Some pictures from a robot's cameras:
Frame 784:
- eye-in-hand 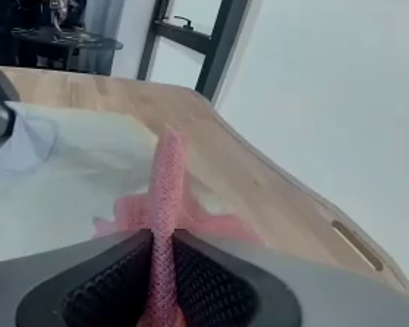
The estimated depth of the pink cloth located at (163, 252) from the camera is eleven centimetres.
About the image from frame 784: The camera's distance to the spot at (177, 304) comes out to eleven centimetres.
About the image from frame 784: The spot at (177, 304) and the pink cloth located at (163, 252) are three centimetres apart.
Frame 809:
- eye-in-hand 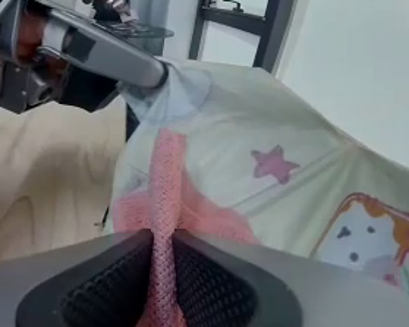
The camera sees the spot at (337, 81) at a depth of eighty-three centimetres.
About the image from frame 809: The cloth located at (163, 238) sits eleven centimetres from the camera.
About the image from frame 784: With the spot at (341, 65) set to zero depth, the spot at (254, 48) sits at twenty-eight centimetres.
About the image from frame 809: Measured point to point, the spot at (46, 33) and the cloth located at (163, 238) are seventeen centimetres apart.
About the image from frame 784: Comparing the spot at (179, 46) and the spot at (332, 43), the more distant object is the spot at (179, 46).
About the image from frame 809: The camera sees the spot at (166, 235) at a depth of eleven centimetres.
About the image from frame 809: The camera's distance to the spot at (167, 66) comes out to sixteen centimetres.
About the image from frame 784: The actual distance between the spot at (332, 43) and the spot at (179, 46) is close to one hundred three centimetres.
